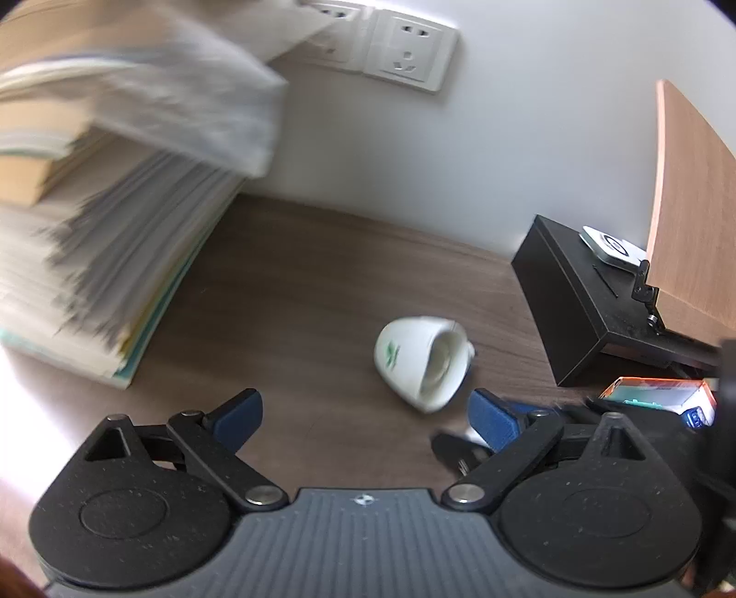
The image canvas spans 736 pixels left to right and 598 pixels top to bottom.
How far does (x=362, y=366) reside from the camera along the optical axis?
9.79 inches

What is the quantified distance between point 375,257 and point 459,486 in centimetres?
30.0

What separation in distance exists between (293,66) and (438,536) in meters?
0.397

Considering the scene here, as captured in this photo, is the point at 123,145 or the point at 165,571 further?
the point at 123,145

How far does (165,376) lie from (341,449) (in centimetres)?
12.7

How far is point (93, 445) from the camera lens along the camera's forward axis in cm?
6.7

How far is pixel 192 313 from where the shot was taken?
0.796 feet

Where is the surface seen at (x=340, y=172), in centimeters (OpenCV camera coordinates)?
(-3.0, -16.6, 37.7)

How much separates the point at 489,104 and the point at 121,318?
0.388 meters

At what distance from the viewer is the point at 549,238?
330 millimetres

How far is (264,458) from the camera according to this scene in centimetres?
18.3

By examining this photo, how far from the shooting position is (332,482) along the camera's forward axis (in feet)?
0.602

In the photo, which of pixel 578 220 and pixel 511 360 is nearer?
pixel 511 360

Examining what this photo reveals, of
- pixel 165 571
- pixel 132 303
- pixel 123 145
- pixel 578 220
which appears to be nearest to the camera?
pixel 165 571

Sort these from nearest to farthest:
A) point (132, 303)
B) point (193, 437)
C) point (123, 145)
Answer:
point (193, 437) < point (123, 145) < point (132, 303)

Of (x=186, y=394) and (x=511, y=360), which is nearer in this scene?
(x=186, y=394)

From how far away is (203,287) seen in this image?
26.3cm

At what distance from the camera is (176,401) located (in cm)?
19.1

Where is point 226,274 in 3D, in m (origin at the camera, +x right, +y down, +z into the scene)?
(-0.122, -0.035, 0.280)

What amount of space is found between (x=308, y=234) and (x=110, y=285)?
226 millimetres

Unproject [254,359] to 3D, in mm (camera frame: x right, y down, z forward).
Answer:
(-78, 31, 230)

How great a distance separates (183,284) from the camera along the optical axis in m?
0.259

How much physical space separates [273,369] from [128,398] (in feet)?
0.344
